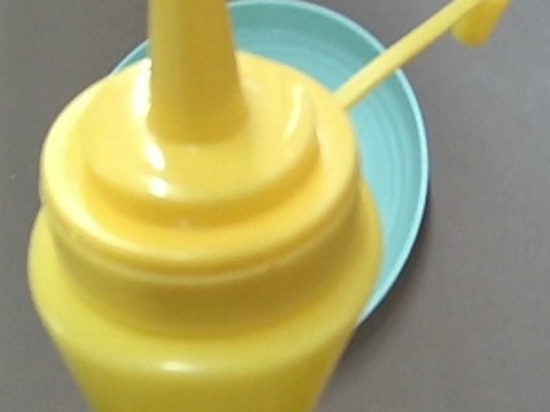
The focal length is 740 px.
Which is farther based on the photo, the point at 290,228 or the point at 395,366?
the point at 395,366

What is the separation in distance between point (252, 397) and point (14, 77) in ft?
1.418

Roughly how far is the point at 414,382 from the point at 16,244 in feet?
0.791

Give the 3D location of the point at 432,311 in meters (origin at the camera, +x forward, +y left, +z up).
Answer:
(0.347, -0.073, -0.048)

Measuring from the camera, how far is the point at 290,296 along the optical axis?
8.2cm

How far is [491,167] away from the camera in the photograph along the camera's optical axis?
35.5 centimetres

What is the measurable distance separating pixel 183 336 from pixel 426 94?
31.5 cm

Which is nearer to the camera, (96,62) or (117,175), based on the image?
(117,175)

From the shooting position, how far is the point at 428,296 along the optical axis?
350 millimetres

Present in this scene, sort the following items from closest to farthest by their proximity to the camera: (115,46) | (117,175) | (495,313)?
1. (117,175)
2. (495,313)
3. (115,46)

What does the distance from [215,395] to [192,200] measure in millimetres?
23

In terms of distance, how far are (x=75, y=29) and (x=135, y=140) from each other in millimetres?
414

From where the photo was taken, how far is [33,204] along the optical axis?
17.33 inches

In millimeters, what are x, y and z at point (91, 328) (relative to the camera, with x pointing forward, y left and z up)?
(82, 20, -13)

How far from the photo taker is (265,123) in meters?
0.082

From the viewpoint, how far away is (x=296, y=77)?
89 mm

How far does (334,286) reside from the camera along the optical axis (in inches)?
3.35

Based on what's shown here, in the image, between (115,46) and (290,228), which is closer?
(290,228)

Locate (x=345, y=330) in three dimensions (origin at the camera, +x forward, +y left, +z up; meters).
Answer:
(0.088, -0.008, -0.014)

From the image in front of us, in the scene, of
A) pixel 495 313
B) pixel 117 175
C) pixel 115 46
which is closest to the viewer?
pixel 117 175

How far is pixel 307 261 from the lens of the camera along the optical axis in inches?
3.19

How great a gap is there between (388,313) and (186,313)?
0.932 feet

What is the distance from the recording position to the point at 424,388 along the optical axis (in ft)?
1.115
